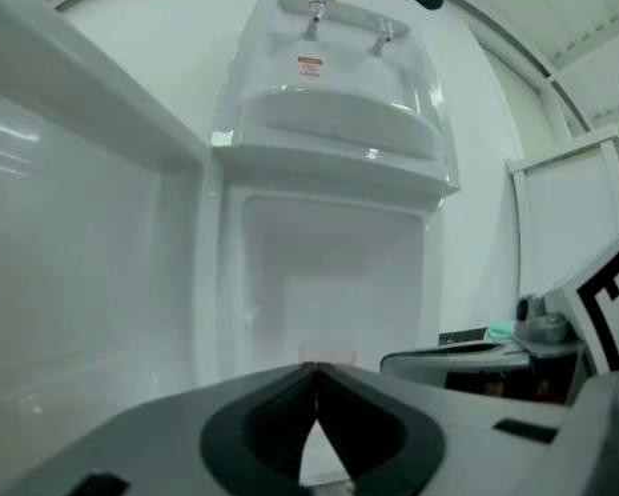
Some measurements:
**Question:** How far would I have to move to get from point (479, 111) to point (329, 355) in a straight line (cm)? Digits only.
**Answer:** 109.7

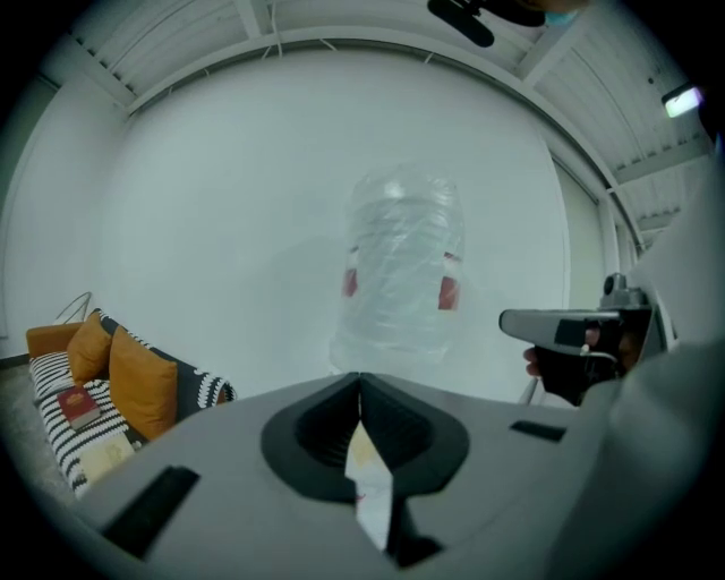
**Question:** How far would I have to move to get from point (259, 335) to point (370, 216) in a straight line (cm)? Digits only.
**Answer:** 49.9

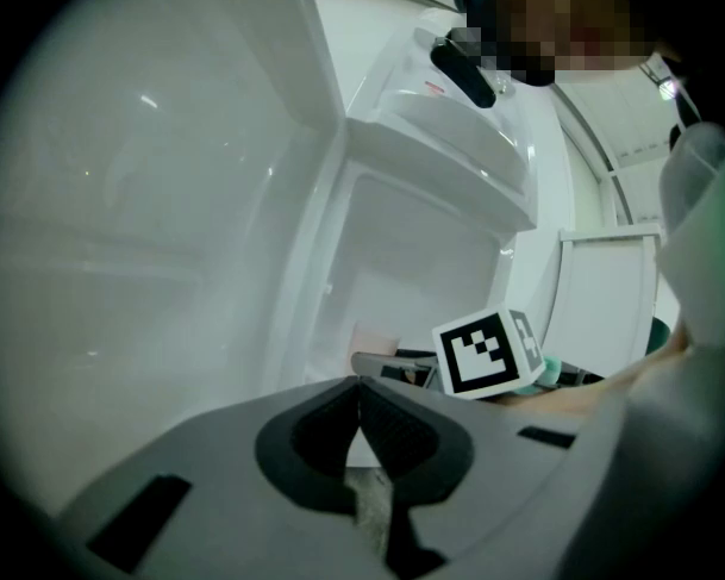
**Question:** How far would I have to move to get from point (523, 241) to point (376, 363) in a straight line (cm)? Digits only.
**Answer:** 70.4

